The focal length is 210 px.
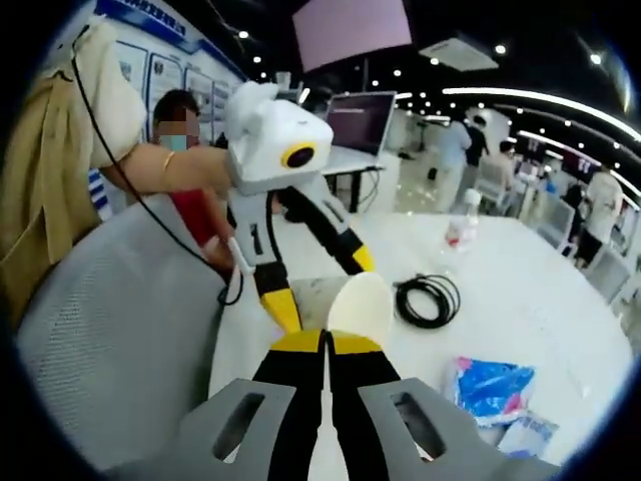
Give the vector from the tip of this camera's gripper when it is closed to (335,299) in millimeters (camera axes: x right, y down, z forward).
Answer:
(-5, -16, 2)

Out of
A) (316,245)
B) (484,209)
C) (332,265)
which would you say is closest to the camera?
(332,265)

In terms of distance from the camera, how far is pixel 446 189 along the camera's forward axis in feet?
8.878

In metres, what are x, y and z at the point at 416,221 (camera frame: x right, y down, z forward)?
(0.275, -0.045, 0.600)

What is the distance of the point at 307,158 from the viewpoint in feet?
0.482

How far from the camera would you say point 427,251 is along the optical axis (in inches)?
18.06

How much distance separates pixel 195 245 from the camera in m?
0.280

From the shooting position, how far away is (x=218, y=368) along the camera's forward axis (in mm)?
197

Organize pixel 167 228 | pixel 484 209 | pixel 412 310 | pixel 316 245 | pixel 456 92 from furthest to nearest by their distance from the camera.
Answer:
pixel 456 92, pixel 484 209, pixel 316 245, pixel 412 310, pixel 167 228

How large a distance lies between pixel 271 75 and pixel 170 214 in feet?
15.604

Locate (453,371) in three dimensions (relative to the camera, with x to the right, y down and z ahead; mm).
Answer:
(169, 178, 200)

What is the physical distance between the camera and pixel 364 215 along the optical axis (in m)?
0.611

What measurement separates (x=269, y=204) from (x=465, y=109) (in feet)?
18.078

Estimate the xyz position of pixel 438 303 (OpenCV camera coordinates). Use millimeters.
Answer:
(190, 112, 309)

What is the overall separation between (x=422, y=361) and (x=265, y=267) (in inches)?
9.15

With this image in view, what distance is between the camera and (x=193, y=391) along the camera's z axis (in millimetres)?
165

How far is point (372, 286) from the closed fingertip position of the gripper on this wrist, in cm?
3.6

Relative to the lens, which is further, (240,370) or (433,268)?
(433,268)

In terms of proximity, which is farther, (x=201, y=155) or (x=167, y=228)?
(x=167, y=228)

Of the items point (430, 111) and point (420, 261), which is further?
point (430, 111)

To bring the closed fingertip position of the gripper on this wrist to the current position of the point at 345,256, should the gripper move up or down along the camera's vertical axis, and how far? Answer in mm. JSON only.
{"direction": "up", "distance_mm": 38}

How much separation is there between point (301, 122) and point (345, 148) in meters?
0.618

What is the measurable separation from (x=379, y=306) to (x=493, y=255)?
525mm

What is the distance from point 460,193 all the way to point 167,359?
11.414ft

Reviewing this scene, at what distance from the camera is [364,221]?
574 millimetres

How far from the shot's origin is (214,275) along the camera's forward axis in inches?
12.38

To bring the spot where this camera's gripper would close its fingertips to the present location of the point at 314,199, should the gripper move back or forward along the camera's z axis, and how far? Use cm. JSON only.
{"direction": "forward", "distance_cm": 6.2}
